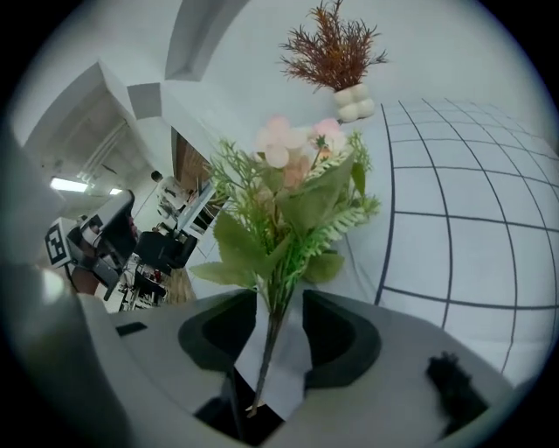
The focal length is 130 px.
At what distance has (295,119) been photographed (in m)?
0.530

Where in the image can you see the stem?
[270,346]

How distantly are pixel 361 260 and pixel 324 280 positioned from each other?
0.037 metres

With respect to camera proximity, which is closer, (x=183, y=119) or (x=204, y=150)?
(x=183, y=119)

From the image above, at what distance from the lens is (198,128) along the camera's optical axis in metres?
0.611

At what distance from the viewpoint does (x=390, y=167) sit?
0.415 feet

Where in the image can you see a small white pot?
(354,103)

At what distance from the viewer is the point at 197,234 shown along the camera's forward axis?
1.110 meters

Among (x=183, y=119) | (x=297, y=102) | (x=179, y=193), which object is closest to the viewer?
(x=297, y=102)

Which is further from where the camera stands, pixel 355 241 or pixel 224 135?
pixel 224 135

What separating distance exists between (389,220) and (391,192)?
0.036 m

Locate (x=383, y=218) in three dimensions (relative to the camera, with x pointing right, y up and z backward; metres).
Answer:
(0.094, 0.005, -0.104)

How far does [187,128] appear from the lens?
657 millimetres

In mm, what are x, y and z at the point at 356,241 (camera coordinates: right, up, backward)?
(67, -17, -107)

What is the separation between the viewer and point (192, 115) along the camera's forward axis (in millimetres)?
531

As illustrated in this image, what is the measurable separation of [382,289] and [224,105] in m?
0.997

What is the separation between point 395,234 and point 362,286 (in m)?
0.052

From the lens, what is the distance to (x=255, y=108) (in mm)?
557

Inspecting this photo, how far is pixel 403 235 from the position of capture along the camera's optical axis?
0.279ft
